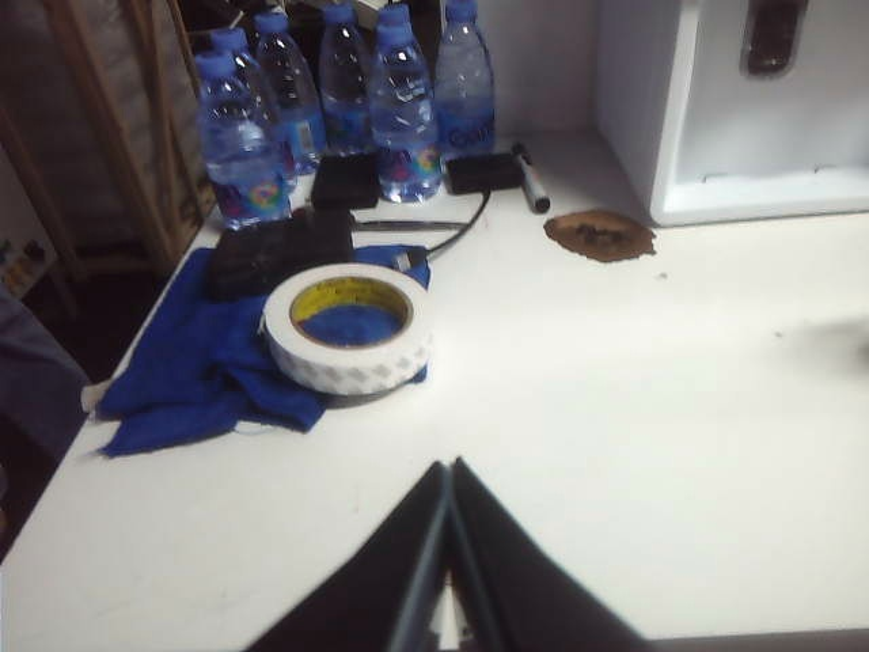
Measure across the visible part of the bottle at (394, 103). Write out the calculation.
Actual span ~ 6.0 cm
Opposite edges: (371, 106), (431, 99)
Apparent span = sqrt((431 - 371)**2 + (106 - 99)**2) = 60 px
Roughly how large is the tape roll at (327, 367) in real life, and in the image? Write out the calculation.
Actual span ~ 11.0 cm
Opposite edges: (265, 329), (429, 329)
Apparent span = 429 - 265 = 164 px
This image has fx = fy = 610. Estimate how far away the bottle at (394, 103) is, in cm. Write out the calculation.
Distance = focal length * actual span / apparent span = 610 * 6.0 / 60 = 61.0 cm
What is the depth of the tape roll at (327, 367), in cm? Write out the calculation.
Distance = focal length * actual span / apparent span = 610 * 11.0 / 164 = 40.9 cm
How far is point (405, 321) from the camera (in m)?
0.445
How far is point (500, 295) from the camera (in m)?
0.505
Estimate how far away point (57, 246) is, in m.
1.886
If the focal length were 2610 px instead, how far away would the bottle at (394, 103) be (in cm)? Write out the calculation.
Distance = focal length * actual span / apparent span = 2610 * 6.0 / 60 = 261.0 cm
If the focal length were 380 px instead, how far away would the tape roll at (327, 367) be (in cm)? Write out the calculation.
Distance = focal length * actual span / apparent span = 380 * 11.0 / 164 = 25.5 cm
